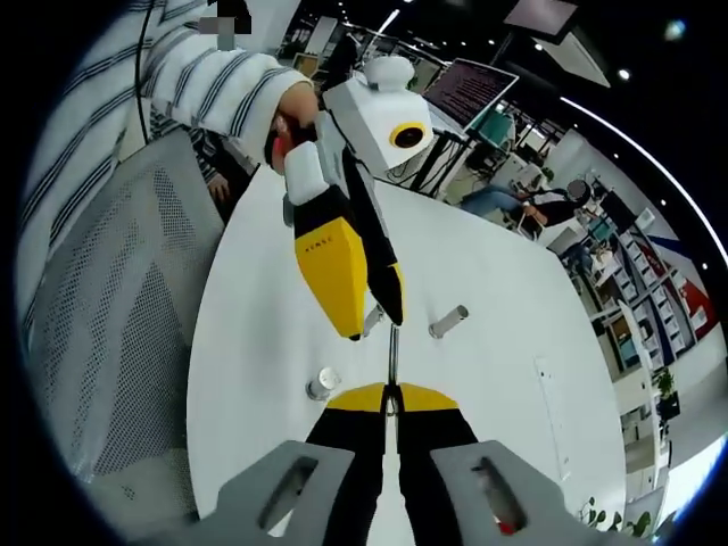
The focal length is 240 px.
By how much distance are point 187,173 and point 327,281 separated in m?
0.27

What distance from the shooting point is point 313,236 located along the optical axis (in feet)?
0.34

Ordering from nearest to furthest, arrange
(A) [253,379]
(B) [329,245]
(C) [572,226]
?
(B) [329,245]
(A) [253,379]
(C) [572,226]

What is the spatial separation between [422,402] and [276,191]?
1.354 feet

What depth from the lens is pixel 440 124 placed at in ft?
1.68

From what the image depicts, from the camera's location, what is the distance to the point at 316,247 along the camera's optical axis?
10.5 centimetres

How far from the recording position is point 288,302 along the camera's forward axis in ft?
0.92

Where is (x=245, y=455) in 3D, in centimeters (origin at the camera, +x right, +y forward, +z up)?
(-12.8, 15.7, -16.9)

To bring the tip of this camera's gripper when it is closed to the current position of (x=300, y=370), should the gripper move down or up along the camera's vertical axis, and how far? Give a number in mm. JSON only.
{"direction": "down", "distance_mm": 37}

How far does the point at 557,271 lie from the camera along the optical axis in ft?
2.55

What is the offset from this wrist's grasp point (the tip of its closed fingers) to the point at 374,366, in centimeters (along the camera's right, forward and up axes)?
(-0.9, 15.0, -4.3)

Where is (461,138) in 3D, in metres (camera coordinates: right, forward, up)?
(0.201, 0.496, 0.345)

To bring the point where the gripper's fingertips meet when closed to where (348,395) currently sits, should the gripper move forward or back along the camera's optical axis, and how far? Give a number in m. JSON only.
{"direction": "back", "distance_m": 0.031}

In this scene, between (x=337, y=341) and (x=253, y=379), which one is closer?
(x=253, y=379)

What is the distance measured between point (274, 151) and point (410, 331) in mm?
271

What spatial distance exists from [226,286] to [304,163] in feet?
0.71

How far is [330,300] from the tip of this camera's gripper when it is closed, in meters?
0.06

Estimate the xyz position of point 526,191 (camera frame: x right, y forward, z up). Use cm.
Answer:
(144.2, 194.4, 85.6)

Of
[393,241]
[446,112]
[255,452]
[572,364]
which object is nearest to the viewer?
[255,452]

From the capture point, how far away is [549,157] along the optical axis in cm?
401.4

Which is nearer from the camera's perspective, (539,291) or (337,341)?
(337,341)

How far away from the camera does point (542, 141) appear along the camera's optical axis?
4038 mm

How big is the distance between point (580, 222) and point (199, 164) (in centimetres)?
452.9

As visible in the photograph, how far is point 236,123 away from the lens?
14.3cm

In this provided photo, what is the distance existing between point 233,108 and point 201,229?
18.4cm

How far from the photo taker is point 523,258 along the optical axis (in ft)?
2.15

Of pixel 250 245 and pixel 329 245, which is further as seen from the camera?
pixel 250 245
